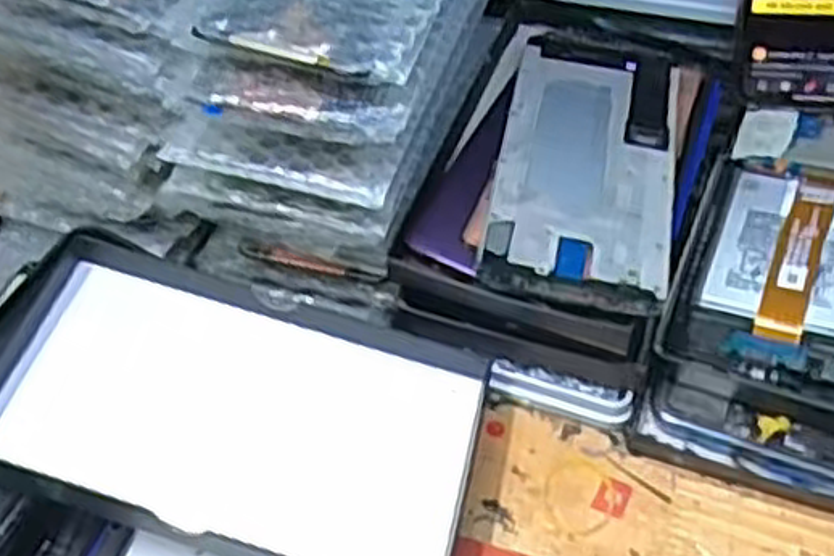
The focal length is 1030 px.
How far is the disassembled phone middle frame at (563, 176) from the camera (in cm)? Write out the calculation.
Edges: (574, 43), (574, 305)
Actual size ≈ 11.1 cm
Apparent size = 305 - 43 = 262 px
Depth = focal length · actual size / apparent size = 1030 · 11.1 / 262 = 43.6 cm
